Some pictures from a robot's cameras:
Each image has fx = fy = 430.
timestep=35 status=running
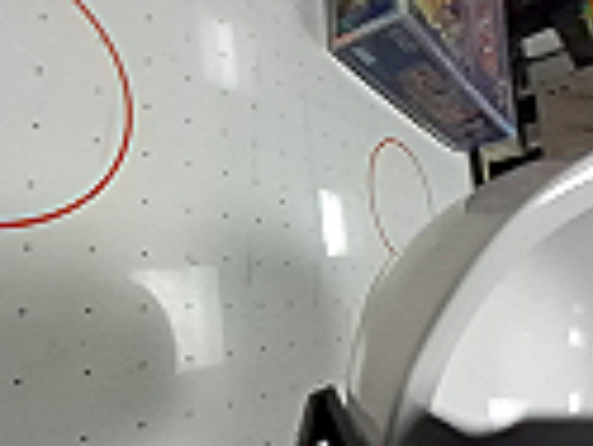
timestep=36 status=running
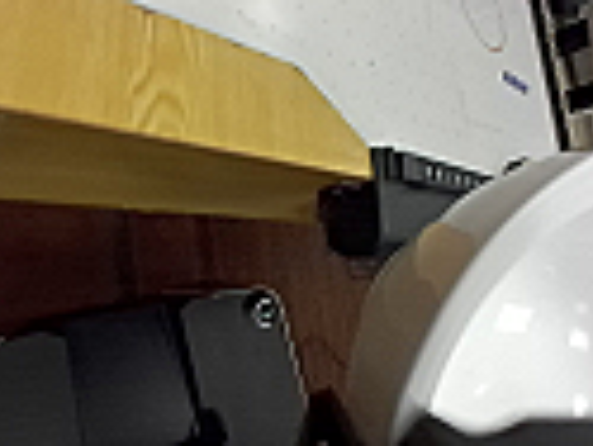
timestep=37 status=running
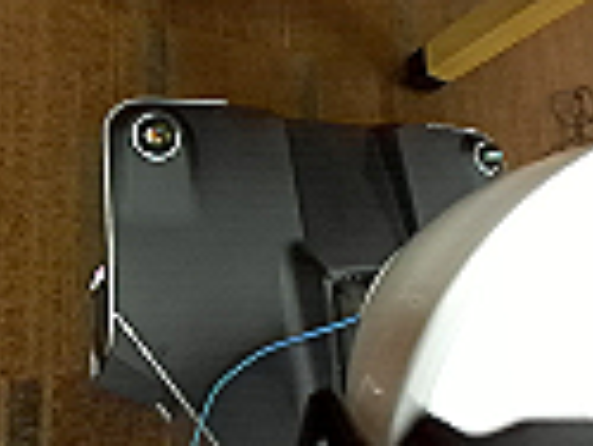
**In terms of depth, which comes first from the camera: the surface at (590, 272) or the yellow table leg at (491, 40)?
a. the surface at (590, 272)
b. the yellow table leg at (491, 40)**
a. the surface at (590, 272)

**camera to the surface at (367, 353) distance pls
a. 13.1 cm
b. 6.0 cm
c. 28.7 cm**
a. 13.1 cm

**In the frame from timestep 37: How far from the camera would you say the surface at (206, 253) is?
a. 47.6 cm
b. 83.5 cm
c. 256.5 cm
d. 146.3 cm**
a. 47.6 cm

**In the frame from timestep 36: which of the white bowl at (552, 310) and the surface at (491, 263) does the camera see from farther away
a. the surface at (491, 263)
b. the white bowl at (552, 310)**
b. the white bowl at (552, 310)

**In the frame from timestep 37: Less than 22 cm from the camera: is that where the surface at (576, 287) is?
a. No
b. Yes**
b. Yes

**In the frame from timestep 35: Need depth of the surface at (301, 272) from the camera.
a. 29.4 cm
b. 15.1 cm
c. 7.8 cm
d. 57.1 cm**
a. 29.4 cm

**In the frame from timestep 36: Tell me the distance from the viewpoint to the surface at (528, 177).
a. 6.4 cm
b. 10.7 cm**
b. 10.7 cm

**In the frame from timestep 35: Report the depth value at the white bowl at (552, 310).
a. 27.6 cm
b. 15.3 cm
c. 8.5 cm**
b. 15.3 cm

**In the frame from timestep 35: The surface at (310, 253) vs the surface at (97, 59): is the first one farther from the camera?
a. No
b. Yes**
b. Yes

